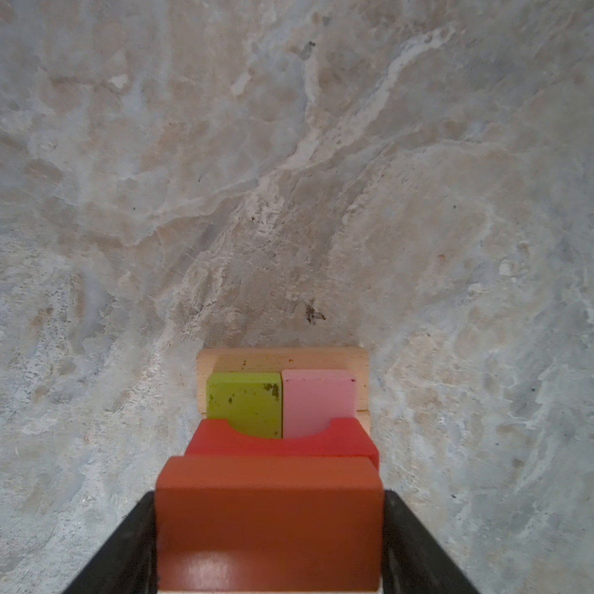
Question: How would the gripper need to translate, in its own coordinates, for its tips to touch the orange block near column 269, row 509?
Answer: right: 0.0 in, up: 0.4 in, back: 0.3 in

